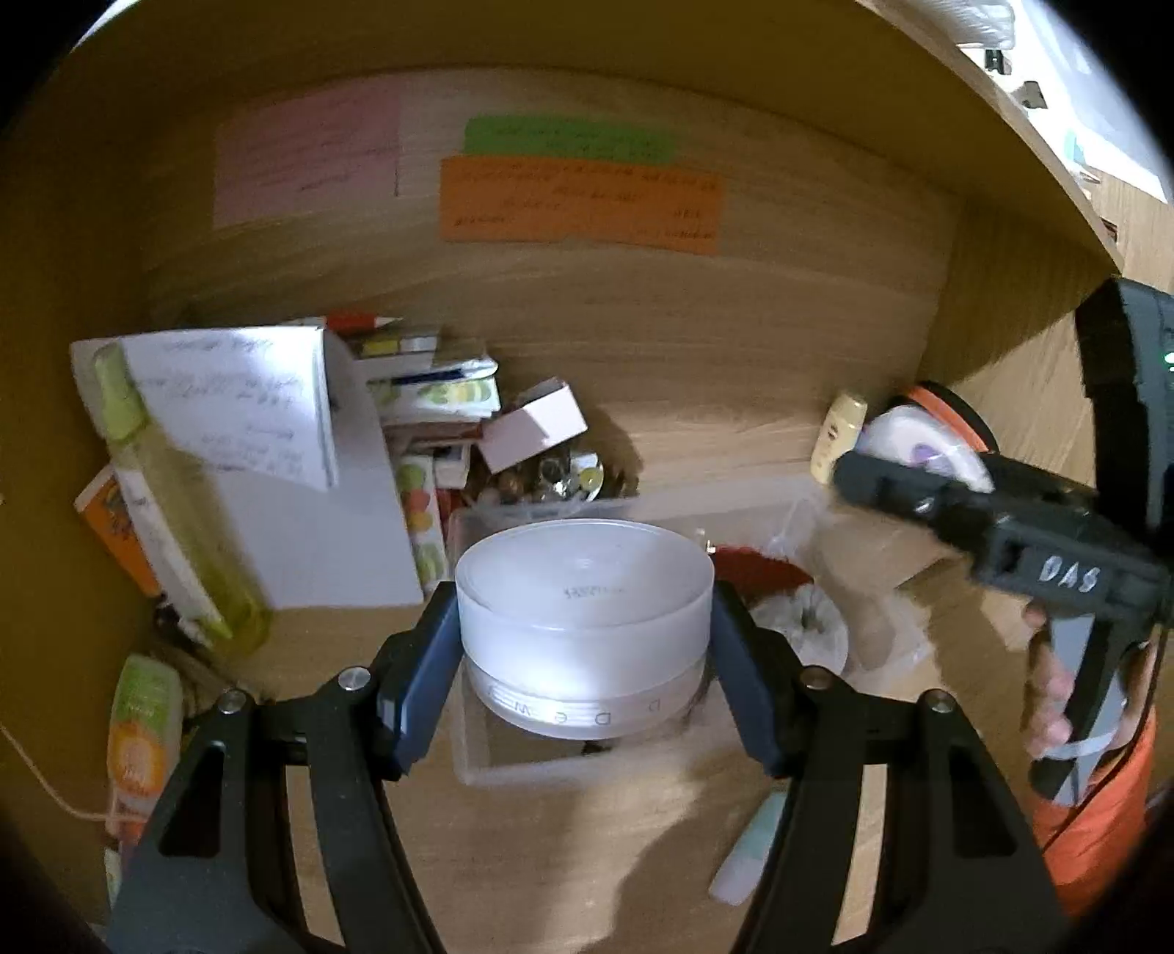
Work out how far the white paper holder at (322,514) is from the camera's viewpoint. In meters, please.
0.230 m.

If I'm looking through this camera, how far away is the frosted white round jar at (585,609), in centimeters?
9.2 cm.

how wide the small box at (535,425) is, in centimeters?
3.6 cm.

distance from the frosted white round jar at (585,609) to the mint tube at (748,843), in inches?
7.8 in.

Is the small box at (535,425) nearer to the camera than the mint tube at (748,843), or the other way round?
The mint tube.

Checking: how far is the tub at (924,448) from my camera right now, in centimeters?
17.3 cm.

